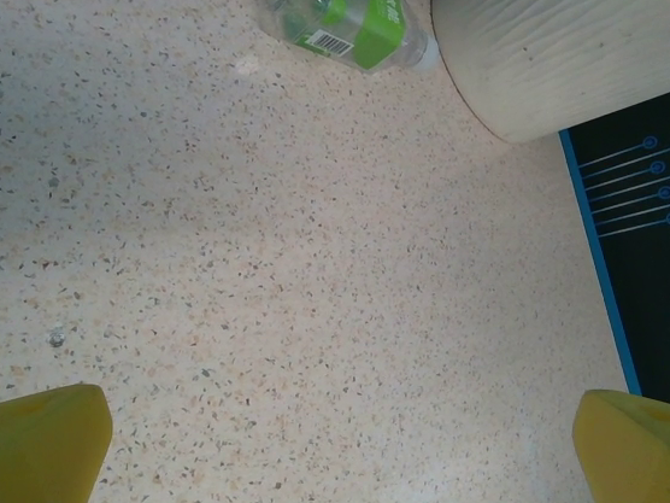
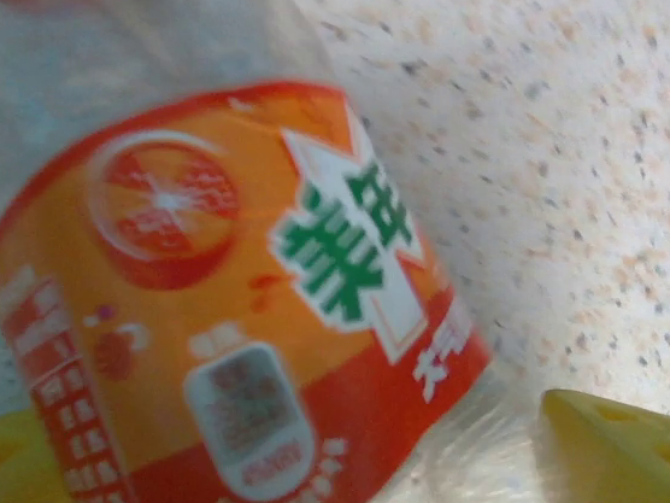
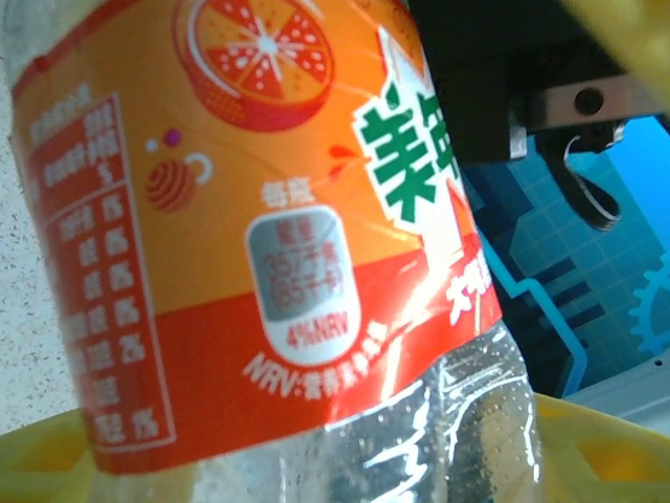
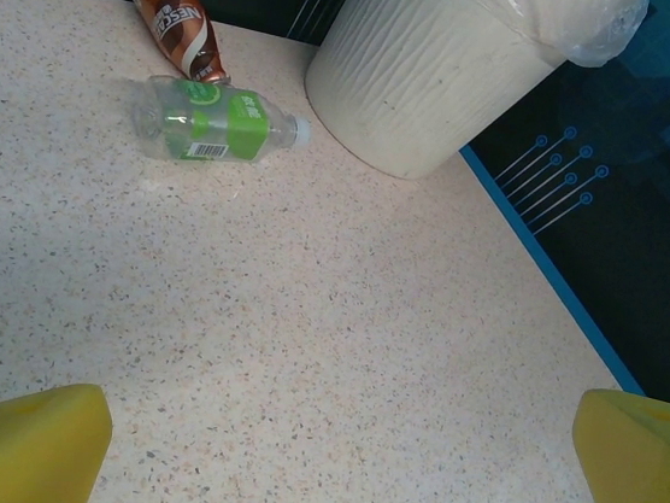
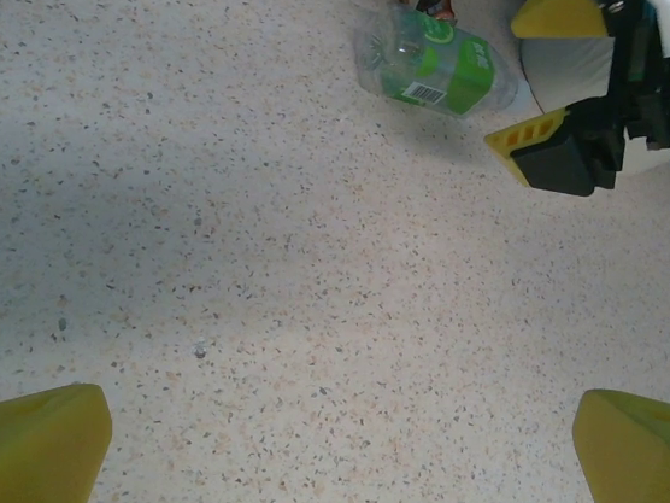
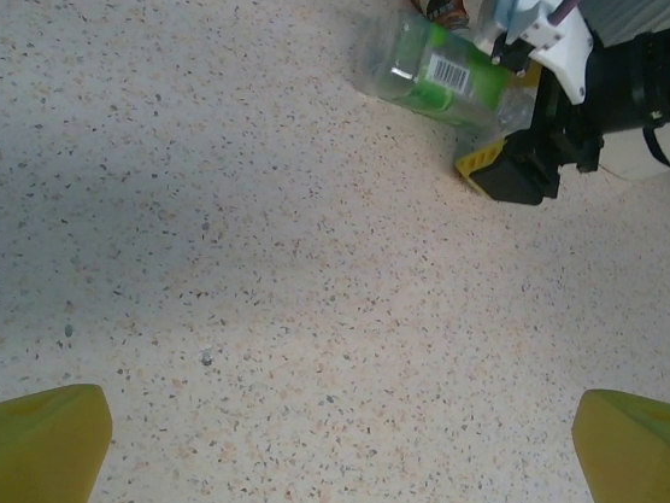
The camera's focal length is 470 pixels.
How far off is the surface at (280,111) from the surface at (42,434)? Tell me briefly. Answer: About 26.8 cm apart.
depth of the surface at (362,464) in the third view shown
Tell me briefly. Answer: Maybe 5.6 cm.
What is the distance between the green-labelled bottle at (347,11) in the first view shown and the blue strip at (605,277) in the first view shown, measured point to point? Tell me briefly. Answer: Estimated: 54.6 cm.
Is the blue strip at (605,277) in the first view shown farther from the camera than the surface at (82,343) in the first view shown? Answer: yes
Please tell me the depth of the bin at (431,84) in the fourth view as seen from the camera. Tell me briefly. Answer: I'd estimate 47.6 cm.
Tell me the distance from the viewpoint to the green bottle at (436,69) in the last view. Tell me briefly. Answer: Its depth is about 32.1 cm.
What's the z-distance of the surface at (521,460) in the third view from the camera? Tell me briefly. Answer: Around 6.5 cm.
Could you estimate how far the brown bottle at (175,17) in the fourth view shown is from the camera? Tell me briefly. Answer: That's 43.8 cm.
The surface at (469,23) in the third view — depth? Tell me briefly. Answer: The surface at (469,23) in the third view sits about 10.8 cm away.
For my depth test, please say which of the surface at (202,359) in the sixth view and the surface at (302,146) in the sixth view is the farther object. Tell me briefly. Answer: The more distant is the surface at (302,146) in the sixth view.
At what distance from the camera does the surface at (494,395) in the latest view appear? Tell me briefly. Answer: The surface at (494,395) in the latest view sits about 31.9 cm away.
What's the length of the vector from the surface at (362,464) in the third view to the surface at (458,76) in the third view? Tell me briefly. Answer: Roughly 9.0 cm in a straight line.
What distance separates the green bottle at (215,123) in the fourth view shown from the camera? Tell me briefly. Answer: I'd say 38.3 cm.
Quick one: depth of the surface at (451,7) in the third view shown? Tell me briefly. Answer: It's about 11.0 cm away.
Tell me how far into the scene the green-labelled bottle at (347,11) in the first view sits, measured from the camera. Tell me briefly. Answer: Maybe 31.4 cm.
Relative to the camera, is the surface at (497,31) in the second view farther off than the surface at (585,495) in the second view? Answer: yes
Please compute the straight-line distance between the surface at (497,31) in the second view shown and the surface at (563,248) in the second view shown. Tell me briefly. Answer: I get 5.3 cm.
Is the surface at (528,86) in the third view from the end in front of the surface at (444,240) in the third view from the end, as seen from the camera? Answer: yes
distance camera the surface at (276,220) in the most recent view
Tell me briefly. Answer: Somewhere near 28.3 cm.
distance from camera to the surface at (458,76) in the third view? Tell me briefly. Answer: The camera is 11.1 cm from the surface at (458,76) in the third view.
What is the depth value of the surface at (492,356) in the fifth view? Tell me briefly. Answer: Close to 33.6 cm.
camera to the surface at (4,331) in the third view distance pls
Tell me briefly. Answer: It's 27.5 cm away.
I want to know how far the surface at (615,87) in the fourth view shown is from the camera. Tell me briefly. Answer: Close to 63.4 cm.
